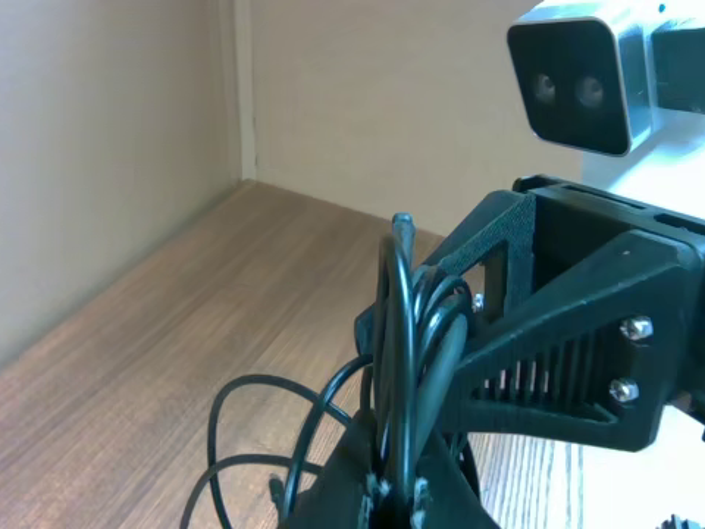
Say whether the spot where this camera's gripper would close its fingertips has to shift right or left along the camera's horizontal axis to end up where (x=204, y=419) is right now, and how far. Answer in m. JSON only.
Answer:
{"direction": "left", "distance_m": 0.167}

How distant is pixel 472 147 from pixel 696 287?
65.4 cm

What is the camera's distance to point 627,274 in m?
0.113

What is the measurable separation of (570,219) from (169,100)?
0.678 m

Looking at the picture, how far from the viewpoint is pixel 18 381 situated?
55.5cm

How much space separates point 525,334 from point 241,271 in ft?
2.124

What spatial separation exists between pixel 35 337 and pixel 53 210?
0.157 meters

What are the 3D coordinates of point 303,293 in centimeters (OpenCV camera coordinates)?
(-6.9, 4.2, 70.2)

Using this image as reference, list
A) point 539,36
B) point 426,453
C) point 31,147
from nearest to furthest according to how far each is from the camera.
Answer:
point 426,453, point 539,36, point 31,147

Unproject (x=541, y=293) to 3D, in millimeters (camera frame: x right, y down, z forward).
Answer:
(49, 7, 119)

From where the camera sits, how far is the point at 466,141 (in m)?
0.731

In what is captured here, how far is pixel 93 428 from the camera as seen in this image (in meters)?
0.516

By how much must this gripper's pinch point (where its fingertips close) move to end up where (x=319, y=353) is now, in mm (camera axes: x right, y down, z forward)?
(-48, 79, 520)

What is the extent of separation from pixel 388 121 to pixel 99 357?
1.721 feet

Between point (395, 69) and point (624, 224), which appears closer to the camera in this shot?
point (624, 224)

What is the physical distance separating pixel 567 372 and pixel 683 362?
0.044 metres

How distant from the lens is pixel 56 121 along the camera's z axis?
554mm

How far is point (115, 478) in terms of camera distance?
0.476 m

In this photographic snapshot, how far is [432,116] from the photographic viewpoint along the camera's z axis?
734 millimetres

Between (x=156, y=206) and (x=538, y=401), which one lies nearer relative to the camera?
(x=538, y=401)

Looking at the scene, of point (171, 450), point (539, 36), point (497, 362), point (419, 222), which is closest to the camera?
point (497, 362)

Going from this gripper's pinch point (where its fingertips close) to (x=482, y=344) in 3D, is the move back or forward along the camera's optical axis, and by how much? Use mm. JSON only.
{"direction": "forward", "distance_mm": 19}

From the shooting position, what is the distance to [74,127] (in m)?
0.575

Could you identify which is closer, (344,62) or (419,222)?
(344,62)

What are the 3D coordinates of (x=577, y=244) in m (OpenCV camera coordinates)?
(0.072, -0.006, 0.147)

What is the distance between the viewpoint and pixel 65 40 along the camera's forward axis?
53.5 cm

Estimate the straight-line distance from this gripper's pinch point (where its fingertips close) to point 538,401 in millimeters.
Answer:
49
